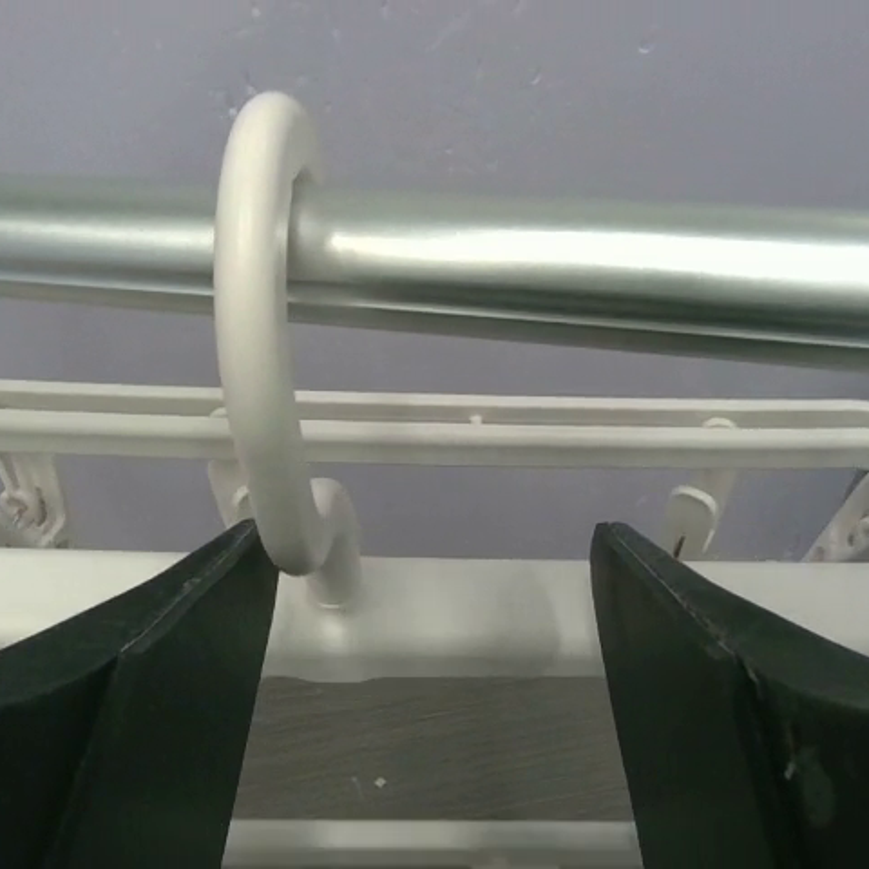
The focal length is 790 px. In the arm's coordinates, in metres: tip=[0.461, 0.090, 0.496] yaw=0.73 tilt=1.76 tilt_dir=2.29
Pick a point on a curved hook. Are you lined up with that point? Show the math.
Curved hook: pixel (308, 525)
Going straight down, the gripper lands at: (437, 612)
Error right in the image ≈ -0.018 m
Error up in the image ≈ -0.015 m, ignoring height (the point only appears above the landing spot because of the viewpoint)
Image right, in the arm's axes = (cos(yaw), sin(yaw)) = (cos(0.73), sin(0.73)) = (0.745, 0.667)
Image up, in the arm's axes = (-sin(yaw), cos(yaw)) = (-0.667, 0.745)
Move = error right * image right + error up * image up = -0.018 * (0.745, 0.667) + (-0.015) * (-0.667, 0.745) = (-0.003, -0.023) m
Target = tip + move = (0.461, 0.090) + (-0.003, -0.023) = (0.458, 0.067) m
Length of the move = sqrt((-0.003)^2 + (-0.023)^2) = 0.023 m
Lined up (within 0.02 m)? 0.023 >= 0.02, so no
